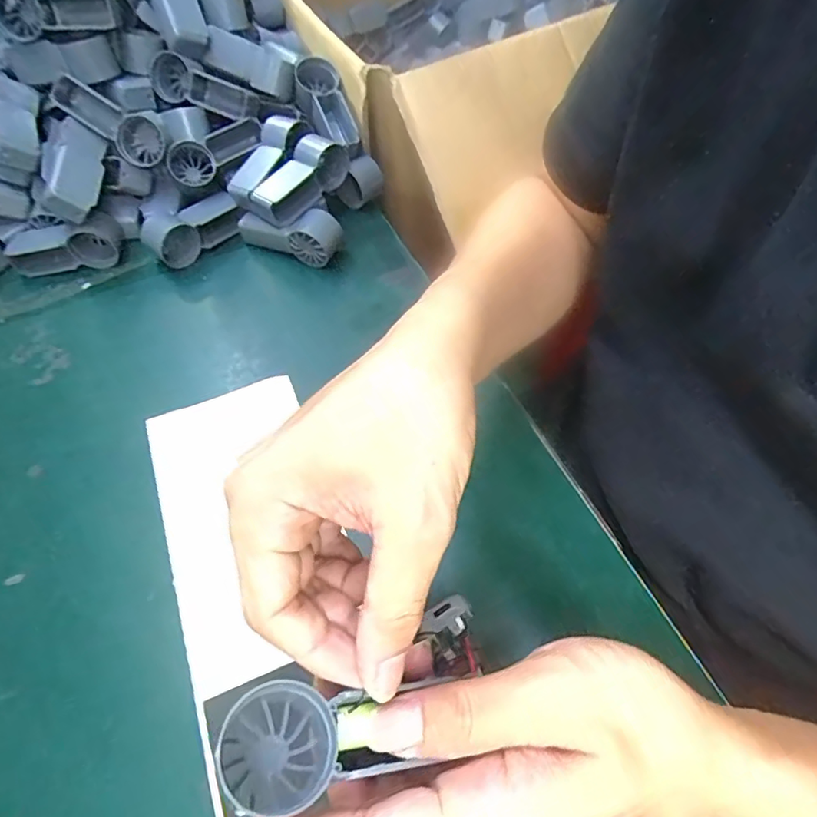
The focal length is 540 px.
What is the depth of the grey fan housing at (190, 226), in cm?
48.9
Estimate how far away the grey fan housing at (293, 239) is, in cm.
48.4
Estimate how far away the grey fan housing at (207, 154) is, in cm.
48.9
